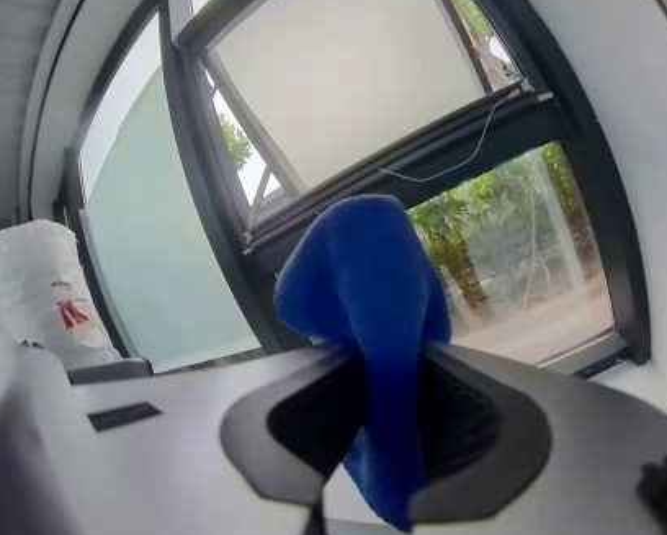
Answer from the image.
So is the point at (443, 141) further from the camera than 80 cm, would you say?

No

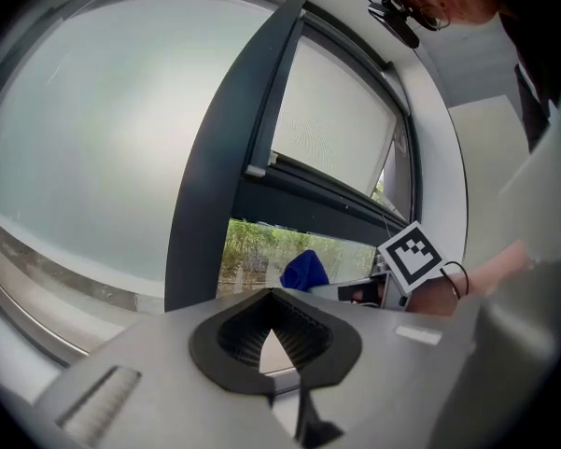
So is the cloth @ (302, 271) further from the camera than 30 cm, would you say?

No

